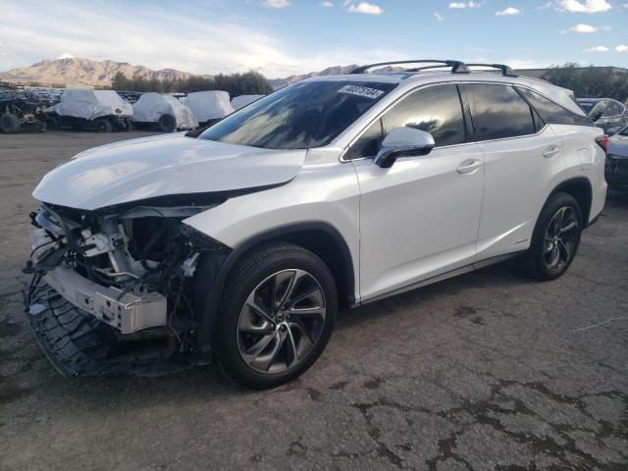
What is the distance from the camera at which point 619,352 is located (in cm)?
347

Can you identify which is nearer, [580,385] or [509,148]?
[580,385]

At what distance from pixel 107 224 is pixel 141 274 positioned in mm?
331

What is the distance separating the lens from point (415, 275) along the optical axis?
344 centimetres

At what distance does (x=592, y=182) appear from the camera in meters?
4.70

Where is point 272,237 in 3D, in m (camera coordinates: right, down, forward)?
(-0.23, 0.01, 2.69)

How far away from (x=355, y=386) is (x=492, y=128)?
2.35 metres

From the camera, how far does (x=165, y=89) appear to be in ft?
193

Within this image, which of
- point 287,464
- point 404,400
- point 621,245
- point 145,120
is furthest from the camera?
point 145,120

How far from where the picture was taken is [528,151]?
13.3 ft

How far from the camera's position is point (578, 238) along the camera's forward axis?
480 centimetres

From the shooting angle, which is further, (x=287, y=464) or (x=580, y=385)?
(x=580, y=385)

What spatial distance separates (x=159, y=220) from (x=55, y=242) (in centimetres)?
87

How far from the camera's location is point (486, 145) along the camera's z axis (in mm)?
3805

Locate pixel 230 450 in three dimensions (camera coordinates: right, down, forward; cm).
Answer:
(-41, 105, 239)

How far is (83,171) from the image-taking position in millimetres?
2926

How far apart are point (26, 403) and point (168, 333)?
37.7 inches

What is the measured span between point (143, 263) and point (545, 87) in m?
3.93

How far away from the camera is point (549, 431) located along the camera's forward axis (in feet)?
8.54

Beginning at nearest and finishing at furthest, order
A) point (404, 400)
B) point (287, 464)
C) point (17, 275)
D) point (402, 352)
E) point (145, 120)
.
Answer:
point (287, 464) → point (404, 400) → point (402, 352) → point (17, 275) → point (145, 120)

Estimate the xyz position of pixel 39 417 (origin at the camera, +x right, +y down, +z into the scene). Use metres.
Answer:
(-1.46, 0.97, 2.59)

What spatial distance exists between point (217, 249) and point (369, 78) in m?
1.99

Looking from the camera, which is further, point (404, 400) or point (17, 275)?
point (17, 275)
